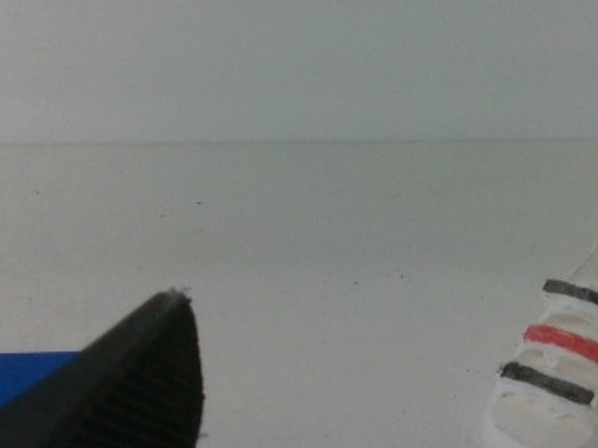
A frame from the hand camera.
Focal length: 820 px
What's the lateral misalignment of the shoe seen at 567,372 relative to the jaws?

Right by 60mm

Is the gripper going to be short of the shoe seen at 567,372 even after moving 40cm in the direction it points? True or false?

False

